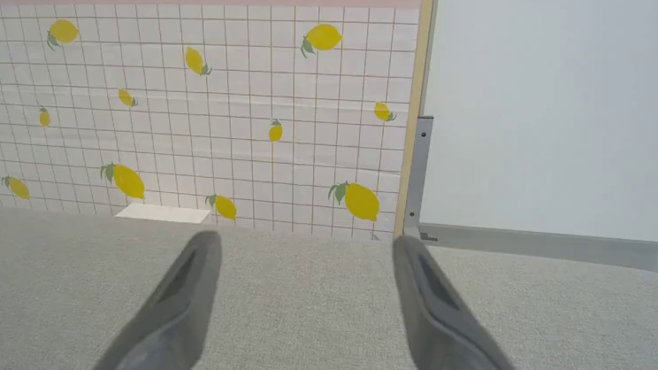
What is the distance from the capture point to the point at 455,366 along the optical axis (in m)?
0.075

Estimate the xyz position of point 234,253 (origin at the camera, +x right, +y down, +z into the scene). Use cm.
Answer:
(-10.1, 7.4, 45.7)

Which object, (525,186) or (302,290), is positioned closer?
(302,290)

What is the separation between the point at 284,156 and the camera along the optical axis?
100.6 centimetres

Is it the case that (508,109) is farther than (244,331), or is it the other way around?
(508,109)

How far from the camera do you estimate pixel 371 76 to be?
0.922m

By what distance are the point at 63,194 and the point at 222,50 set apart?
0.613m

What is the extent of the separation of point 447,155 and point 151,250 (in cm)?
85.1

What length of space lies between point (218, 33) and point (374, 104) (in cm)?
36.7

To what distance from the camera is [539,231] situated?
46.39 inches

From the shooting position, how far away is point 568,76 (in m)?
1.039

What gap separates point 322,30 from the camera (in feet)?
2.960

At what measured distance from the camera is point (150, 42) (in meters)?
0.949

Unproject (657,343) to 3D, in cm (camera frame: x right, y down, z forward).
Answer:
(26.7, 12.9, 36.5)

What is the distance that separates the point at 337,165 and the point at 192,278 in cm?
91.5

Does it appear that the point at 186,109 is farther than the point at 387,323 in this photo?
Yes

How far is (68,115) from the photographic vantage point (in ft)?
3.397

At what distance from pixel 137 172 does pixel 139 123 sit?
129mm

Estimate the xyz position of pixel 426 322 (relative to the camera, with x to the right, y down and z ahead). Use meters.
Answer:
(0.018, 0.026, 0.084)

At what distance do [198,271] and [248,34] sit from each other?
0.910 m

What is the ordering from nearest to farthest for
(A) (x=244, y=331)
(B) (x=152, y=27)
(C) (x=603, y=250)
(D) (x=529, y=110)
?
(A) (x=244, y=331)
(B) (x=152, y=27)
(D) (x=529, y=110)
(C) (x=603, y=250)

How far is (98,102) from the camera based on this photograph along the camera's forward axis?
1.011 metres

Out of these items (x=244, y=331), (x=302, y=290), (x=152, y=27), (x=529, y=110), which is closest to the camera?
(x=244, y=331)
